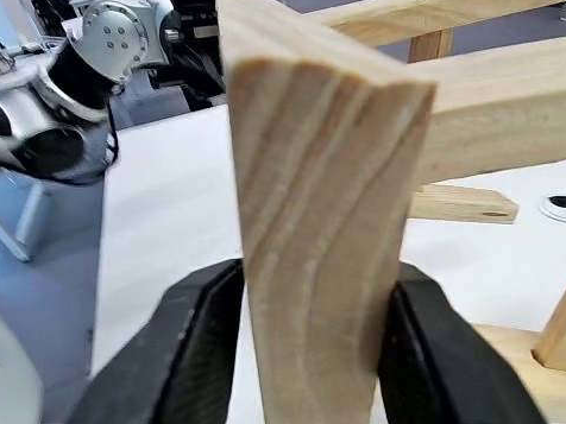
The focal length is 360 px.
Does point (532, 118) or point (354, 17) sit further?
point (354, 17)

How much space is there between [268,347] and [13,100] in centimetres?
42.8

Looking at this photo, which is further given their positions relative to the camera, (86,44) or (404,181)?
(86,44)

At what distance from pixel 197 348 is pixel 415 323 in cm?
4.0

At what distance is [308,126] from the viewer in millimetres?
61

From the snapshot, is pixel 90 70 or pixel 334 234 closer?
pixel 334 234

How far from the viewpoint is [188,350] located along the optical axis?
0.212ft

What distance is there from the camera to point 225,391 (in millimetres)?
79

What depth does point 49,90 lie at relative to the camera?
39.4 cm

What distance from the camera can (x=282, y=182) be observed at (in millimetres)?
65

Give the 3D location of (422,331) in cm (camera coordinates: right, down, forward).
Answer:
(2.5, 2.1, 6.1)

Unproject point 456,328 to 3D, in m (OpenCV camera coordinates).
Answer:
(0.031, 0.021, 0.062)

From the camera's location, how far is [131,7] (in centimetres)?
36.5

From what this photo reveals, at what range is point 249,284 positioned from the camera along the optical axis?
73 millimetres

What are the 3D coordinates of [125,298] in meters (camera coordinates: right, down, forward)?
(-0.167, 0.093, 0.398)

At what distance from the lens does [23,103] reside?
15.37 inches

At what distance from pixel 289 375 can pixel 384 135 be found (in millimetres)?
58

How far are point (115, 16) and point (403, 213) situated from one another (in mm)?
389

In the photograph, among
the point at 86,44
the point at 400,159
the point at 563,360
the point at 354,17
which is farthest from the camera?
the point at 86,44

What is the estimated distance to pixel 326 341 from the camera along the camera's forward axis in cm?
7.8

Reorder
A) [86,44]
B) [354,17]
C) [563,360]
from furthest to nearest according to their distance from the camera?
[86,44] > [354,17] > [563,360]

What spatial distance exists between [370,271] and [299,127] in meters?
0.03
